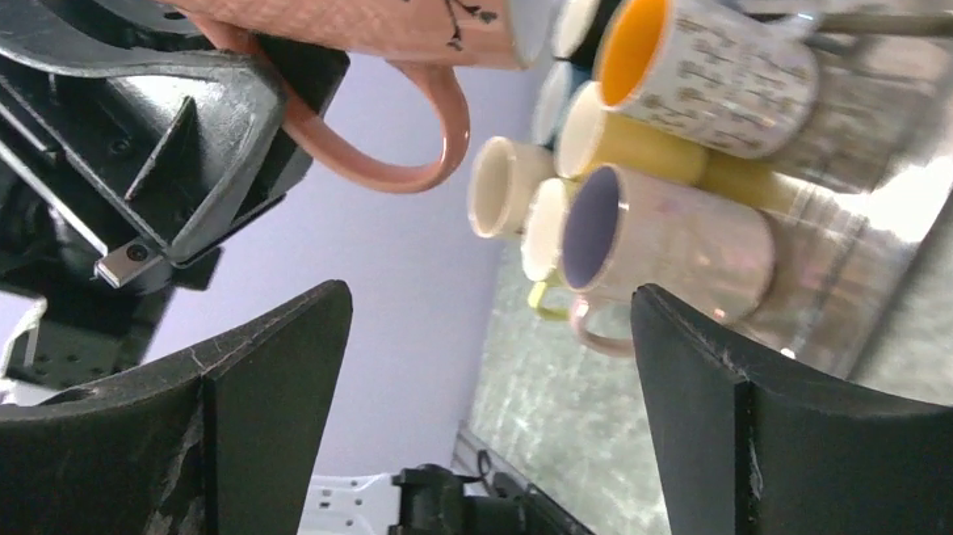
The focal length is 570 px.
Prompt: Suppose a robot must pull the mug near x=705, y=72, not push it, so it ends up further off-centre in the image. Which side of the mug should the gripper hold, right or left?
Response: right

Prompt: If the image gets a direction arrow showing which way the mug must move to reach the gripper, does it point right or left?
Response: left

